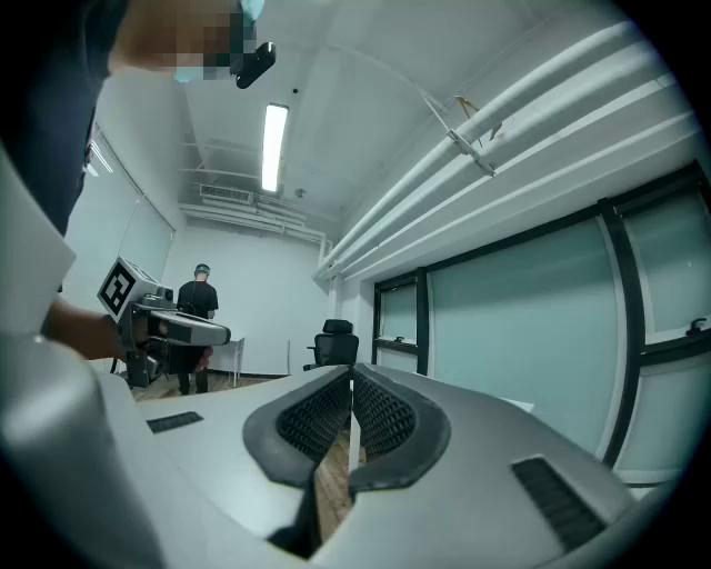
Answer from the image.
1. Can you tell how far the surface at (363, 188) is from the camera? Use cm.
263.1
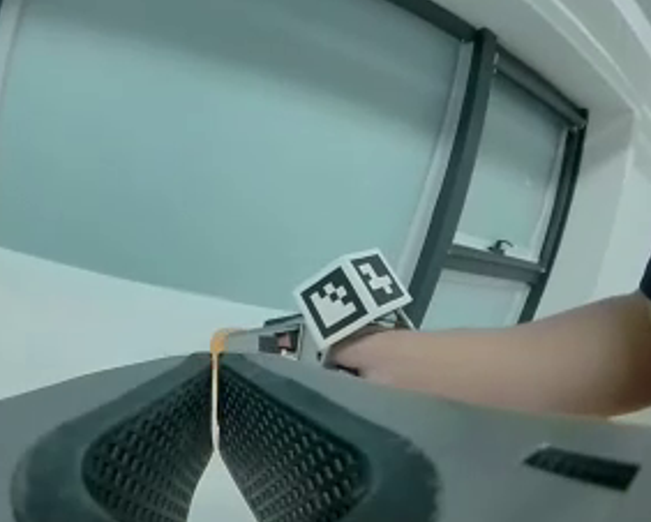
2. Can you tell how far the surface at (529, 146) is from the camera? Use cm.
165.9
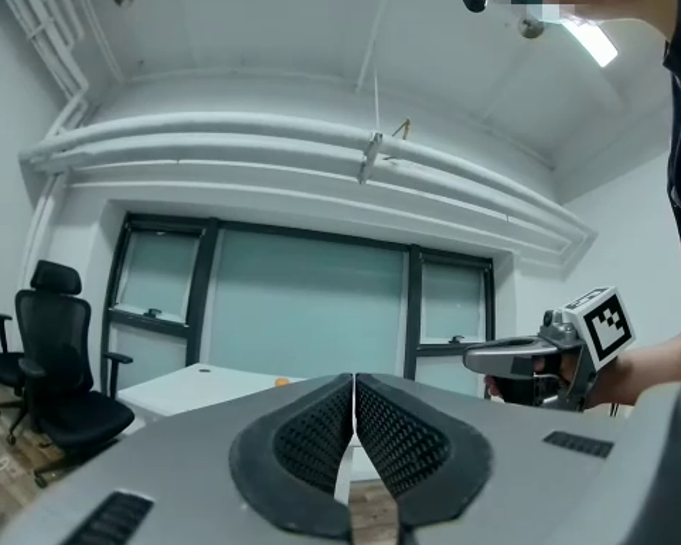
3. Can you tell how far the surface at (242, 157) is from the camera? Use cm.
116.3
